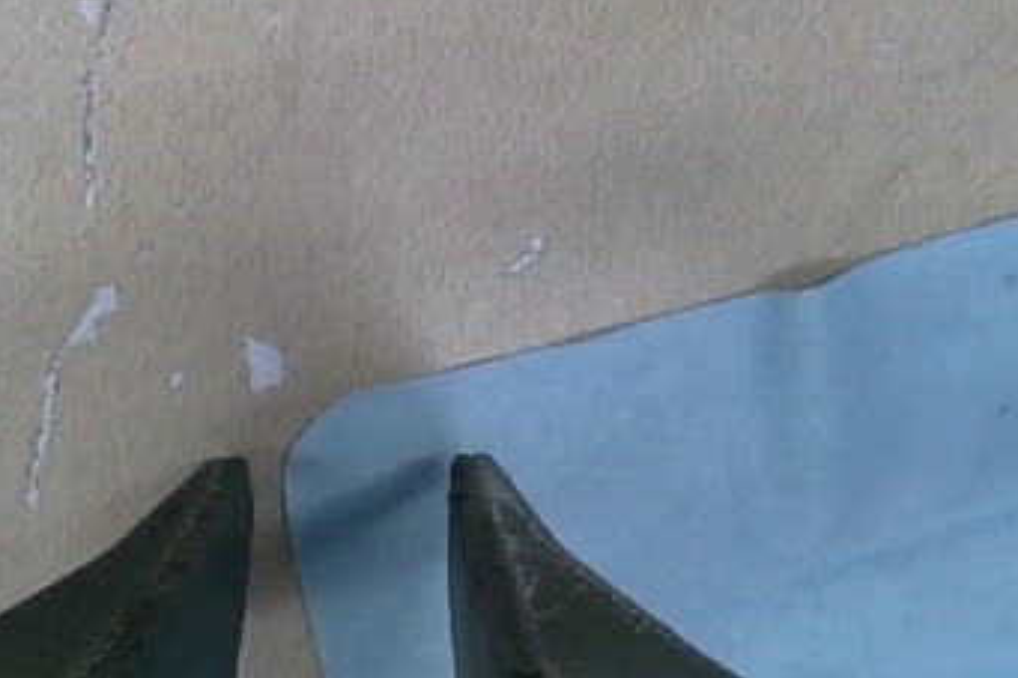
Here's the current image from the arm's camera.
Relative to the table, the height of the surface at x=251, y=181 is 0 centimetres.
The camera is 14 centimetres above the table.
